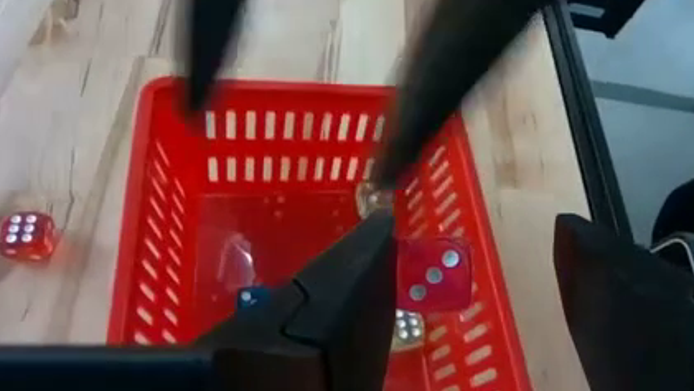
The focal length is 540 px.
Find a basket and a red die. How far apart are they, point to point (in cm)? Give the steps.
Basket: pixel (251, 175), depth: about 22.0 cm
Red die: pixel (28, 226), depth: about 18.5 cm
Difference across the image: about 6.9 cm
Depth difference = 22.0 - 18.5 = 3.5 cm
Total distance = sqrt(difference across the image^2 + depth difference^2) = sqrt(6.9^2 + 3.5^2) = 7.7 cm
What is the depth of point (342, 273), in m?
0.077
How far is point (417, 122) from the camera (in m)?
0.088
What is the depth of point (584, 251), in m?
0.088
